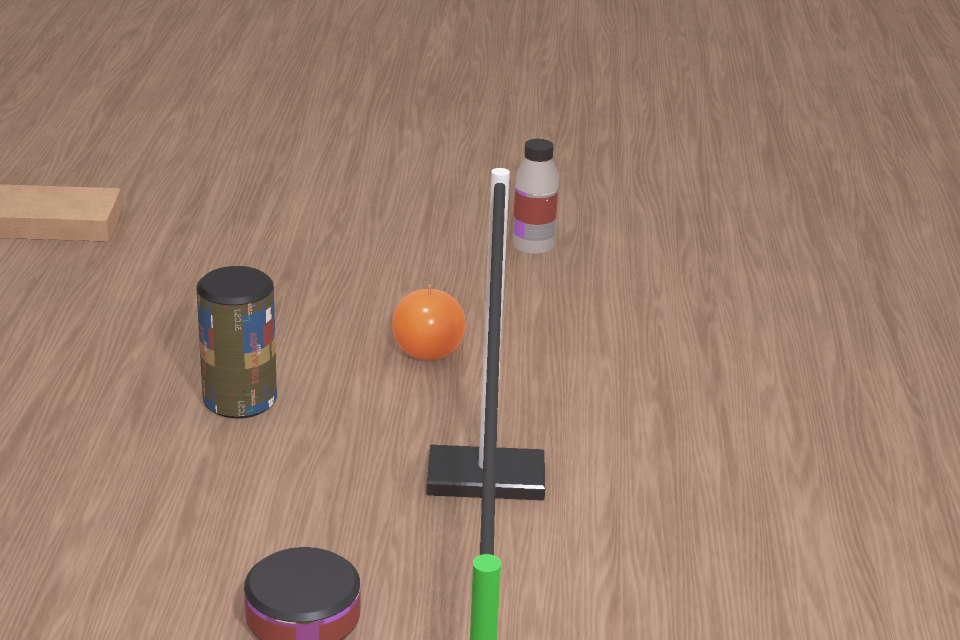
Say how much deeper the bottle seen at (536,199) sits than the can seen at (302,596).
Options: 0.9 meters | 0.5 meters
0.5 meters
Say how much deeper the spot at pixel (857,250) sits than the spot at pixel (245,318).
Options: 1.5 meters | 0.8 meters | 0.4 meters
0.4 meters
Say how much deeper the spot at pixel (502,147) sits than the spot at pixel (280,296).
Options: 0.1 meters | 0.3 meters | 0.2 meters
0.3 meters
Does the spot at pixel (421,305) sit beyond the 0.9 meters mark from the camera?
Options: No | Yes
Yes
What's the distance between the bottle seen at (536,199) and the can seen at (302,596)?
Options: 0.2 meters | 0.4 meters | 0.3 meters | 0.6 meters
0.6 meters
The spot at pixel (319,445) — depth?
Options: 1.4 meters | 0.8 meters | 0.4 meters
1.4 meters
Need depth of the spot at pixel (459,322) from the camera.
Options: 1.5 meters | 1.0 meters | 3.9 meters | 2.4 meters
1.5 meters
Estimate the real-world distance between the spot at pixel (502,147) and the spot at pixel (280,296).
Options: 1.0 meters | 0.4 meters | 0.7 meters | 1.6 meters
0.4 meters
